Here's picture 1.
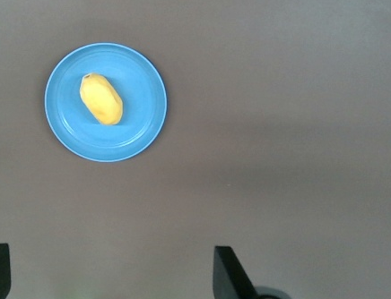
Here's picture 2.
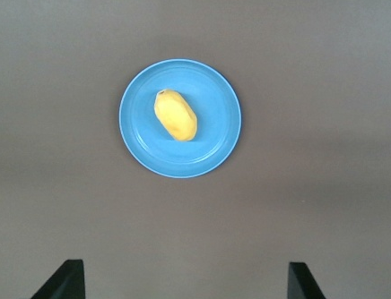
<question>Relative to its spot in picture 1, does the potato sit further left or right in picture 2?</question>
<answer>right</answer>
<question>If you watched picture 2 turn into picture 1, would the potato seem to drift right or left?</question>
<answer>left</answer>
